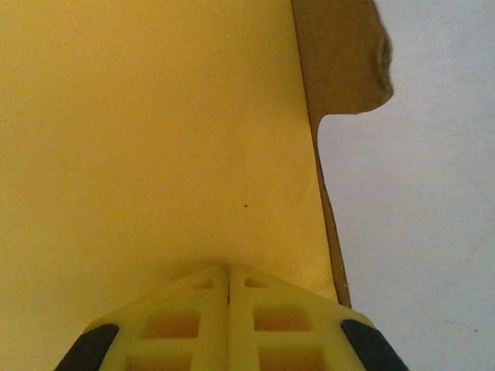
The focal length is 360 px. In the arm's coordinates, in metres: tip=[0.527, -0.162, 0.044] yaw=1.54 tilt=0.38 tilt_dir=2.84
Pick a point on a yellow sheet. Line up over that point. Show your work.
Yellow sheet: at (130, 197)
Spot straight below the gripper: (224, 264)
Offset right in the image ≈ -0.026 m
Offset up in the image ≈ 0.023 m
Image right, in the arm's axes = (cos(yaw), sin(yaw)) = (cos(1.54), sin(1.54)) = (0.031, 1.000)
Image up, in the arm's axes = (-sin(yaw), cos(yaw)) = (-1.000, 0.031)
Move = offset right × image right + offset up × image up = -0.026 × (0.031, 1.000) + 0.023 × (-1.000, 0.031) = (-0.024, -0.025) m
New position = tip + move = (0.527, -0.162) + (-0.024, -0.025) = (0.503, -0.187) m
Distance to move = √((-0.024)² + (-0.025)²) = 0.035 m
Lined up to begin with (within 0.02 m)? 0.035 ≥ 0.02, so no
